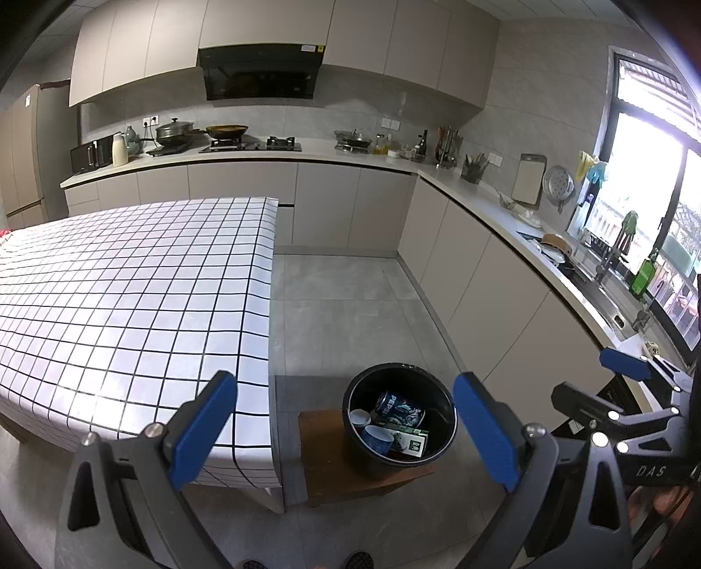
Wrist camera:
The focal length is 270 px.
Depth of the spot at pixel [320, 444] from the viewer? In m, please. I'd estimate 0.62 meters.
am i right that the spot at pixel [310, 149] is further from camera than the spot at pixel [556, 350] Yes.
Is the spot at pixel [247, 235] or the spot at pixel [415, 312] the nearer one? The spot at pixel [247, 235] is closest.
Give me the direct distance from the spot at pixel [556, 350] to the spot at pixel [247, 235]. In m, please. It's about 1.07 meters.
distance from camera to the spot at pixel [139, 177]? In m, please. 1.33 meters or so.
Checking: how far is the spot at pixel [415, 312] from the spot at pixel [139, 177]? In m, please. It comes to 2.16 meters.
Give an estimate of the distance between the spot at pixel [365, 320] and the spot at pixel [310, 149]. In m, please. Roughly 1.25 meters in a straight line.
